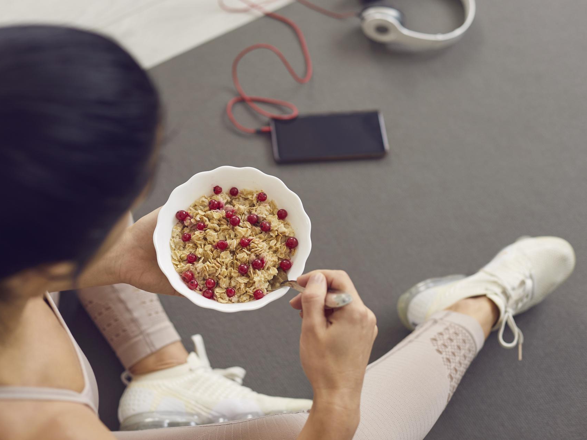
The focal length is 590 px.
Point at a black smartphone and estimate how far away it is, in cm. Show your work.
Pixel: (329, 137)
Edges: (273, 141), (384, 134)
Size in pixels = √((384 - 273)² + (141 - 134)²) = 111 px
Real size ≈ 15.8 cm
Distance from the camera = focal length · real size / size in pixels = 590 · 15.8 / 111 = 84.0 cm
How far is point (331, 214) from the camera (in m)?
0.807
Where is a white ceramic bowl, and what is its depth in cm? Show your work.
Pixel: (226, 184)
Edges: (153, 239), (307, 214)
Size in pixels = √((307 - 153)² + (239 - 214)²) = 156 px
Real size ≈ 15.1 cm
Distance from the camera = focal length · real size / size in pixels = 590 · 15.1 / 156 = 57.1 cm
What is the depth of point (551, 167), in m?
0.848
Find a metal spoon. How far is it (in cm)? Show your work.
Pixel: (329, 300)
Edges: (270, 281), (351, 301)
Size in pixels = √((351 - 270)² + (301 - 281)²) = 83 px
Real size ≈ 7.1 cm
Distance from the camera = focal length · real size / size in pixels = 590 · 7.1 / 83 = 50.5 cm
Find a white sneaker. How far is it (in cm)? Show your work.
Pixel: (195, 396)
Edges: (120, 399), (310, 400)
Size in pixels = √((310 - 120)² + (400 - 399)²) = 190 px
Real size ≈ 21.9 cm
Distance from the camera = focal length · real size / size in pixels = 590 · 21.9 / 190 = 68.0 cm
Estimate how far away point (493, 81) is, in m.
0.895
